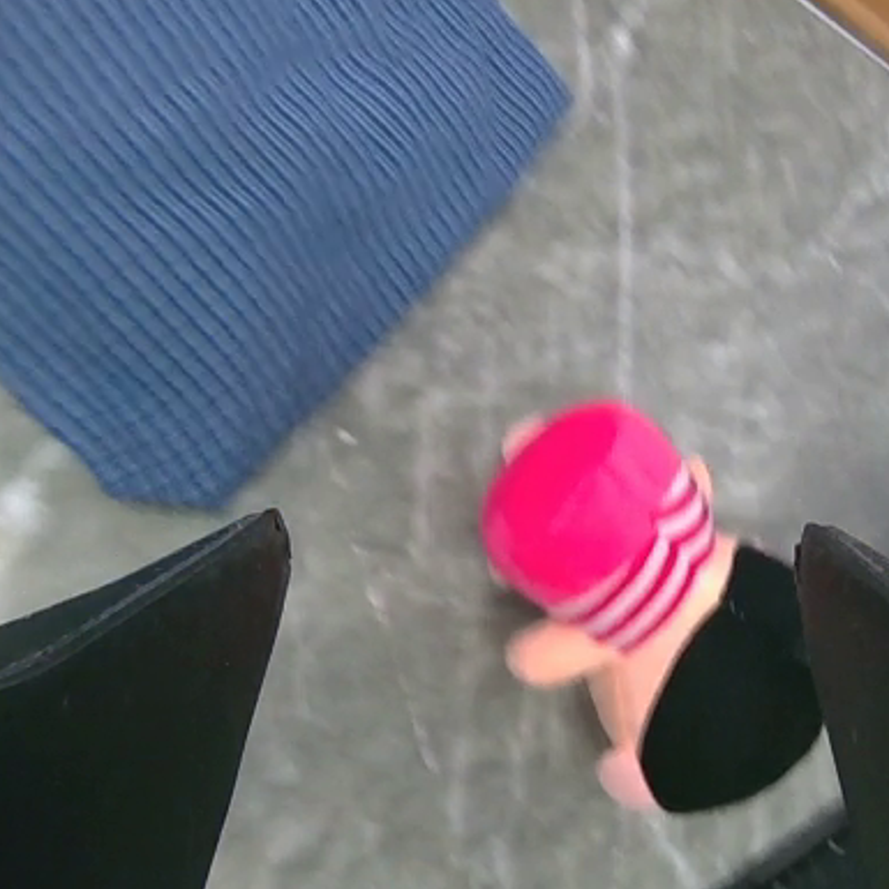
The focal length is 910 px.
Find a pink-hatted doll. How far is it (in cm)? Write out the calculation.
Location: (668, 613)
Edge pixels: (506, 437), (777, 778)
Size in pixels = √((777 - 506)² + (778 - 437)²) = 436 px
Real size ≈ 17.2 cm
Distance from the camera = focal length · real size / size in pixels = 910 · 17.2 / 436 = 35.9 cm
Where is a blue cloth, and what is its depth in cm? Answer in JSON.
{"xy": [206, 114], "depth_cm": 33.4}
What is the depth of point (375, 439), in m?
0.390
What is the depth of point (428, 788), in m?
0.372
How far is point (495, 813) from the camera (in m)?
0.384
